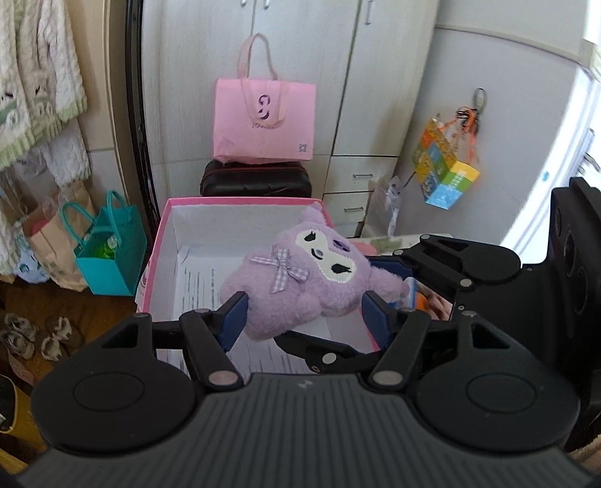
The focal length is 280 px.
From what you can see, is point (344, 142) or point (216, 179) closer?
point (216, 179)

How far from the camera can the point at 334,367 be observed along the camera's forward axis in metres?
0.13

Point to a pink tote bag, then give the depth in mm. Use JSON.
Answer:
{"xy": [263, 120], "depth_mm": 798}

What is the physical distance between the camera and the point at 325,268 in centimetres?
15.8

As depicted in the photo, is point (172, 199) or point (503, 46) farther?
point (503, 46)

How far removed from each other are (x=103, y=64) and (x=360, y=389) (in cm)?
111.9

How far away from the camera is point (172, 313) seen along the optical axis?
12.20 inches

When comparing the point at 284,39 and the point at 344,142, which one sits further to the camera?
the point at 344,142

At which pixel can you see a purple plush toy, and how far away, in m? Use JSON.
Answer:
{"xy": [301, 285], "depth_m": 0.152}

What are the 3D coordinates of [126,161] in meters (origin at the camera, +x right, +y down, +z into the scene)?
(-0.736, -0.293, 0.975)

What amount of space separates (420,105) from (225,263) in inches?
41.40

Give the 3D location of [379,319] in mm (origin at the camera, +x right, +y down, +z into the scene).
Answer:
(33, 38, 114)

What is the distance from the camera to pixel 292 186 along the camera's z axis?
86.9 cm

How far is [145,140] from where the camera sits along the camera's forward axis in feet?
2.77

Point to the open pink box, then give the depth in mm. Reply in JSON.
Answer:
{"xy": [160, 244], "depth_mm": 277}

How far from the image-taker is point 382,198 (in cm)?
122.6

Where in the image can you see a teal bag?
(113, 255)

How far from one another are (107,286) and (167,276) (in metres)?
0.69

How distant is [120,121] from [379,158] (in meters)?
1.10

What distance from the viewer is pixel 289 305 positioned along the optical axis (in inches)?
5.66

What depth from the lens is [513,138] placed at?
0.61 meters

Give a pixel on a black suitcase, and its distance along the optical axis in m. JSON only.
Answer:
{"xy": [255, 184], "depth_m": 0.834}
